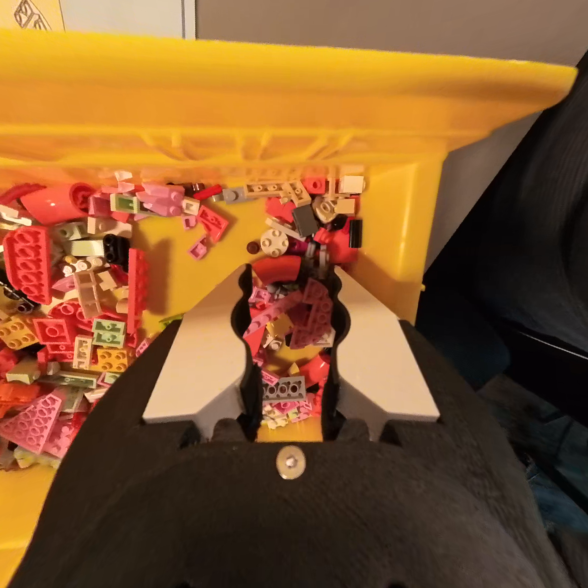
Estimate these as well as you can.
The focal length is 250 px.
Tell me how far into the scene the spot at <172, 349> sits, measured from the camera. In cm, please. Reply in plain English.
Along the camera's viewing axis, the spot at <172, 349> is 8.0 centimeters out.
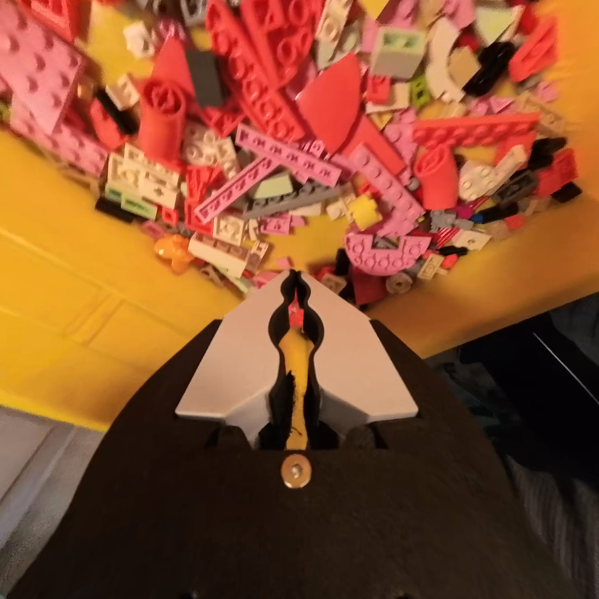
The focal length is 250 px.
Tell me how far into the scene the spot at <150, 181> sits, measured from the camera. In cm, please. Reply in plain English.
Along the camera's viewing axis, the spot at <150, 181> is 12.5 centimeters out.
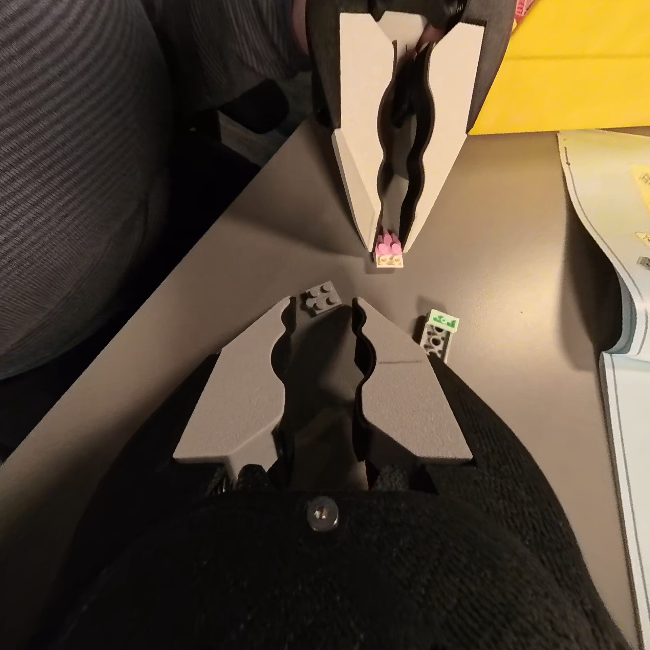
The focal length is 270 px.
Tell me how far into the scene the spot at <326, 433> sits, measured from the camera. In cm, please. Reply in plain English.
Along the camera's viewing axis, the spot at <326, 433> is 13.6 centimeters out.
